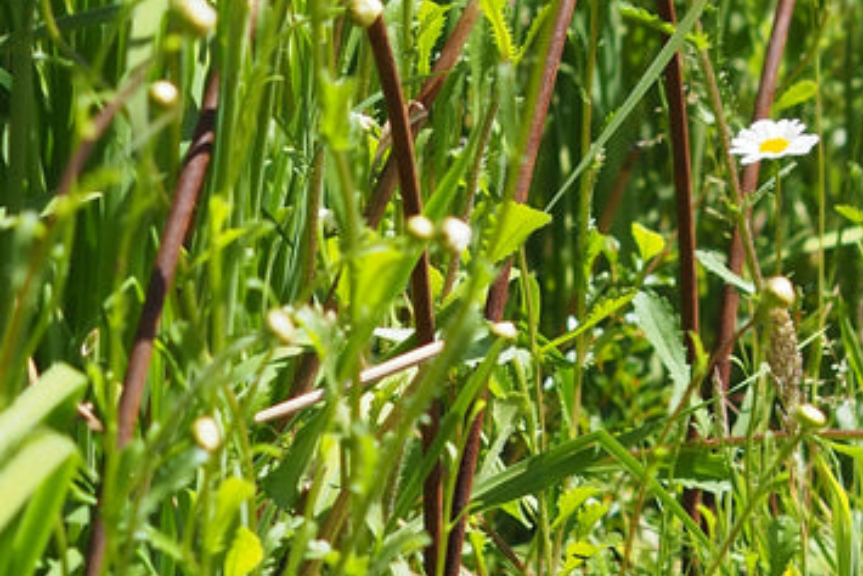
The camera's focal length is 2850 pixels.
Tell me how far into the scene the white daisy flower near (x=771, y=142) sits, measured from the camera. ~144 cm.
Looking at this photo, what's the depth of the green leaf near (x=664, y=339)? ~141 cm.
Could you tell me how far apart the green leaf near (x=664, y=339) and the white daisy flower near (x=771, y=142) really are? ~12 cm.
